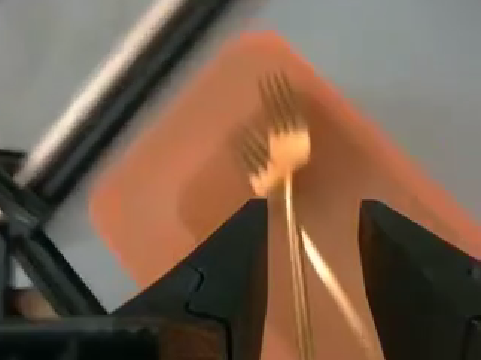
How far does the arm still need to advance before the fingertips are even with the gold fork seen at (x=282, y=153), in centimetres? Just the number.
14.1

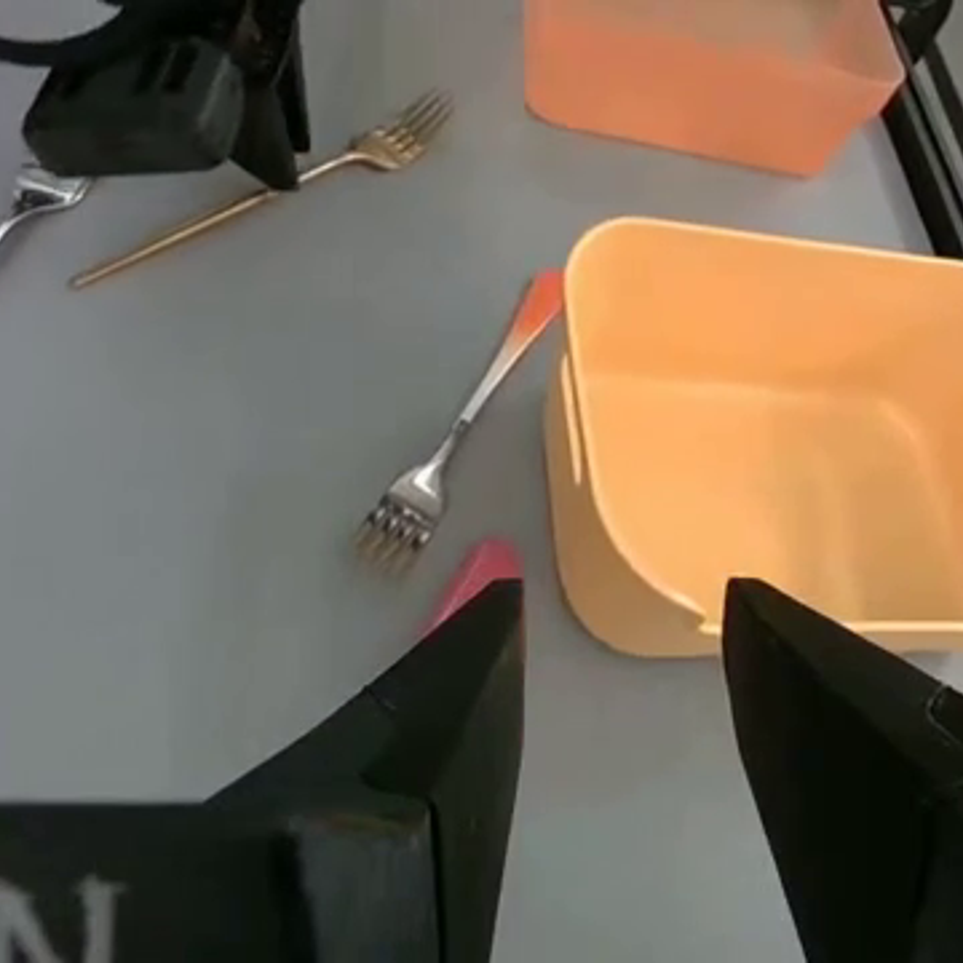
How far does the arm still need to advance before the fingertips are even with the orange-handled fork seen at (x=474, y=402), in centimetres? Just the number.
22.9

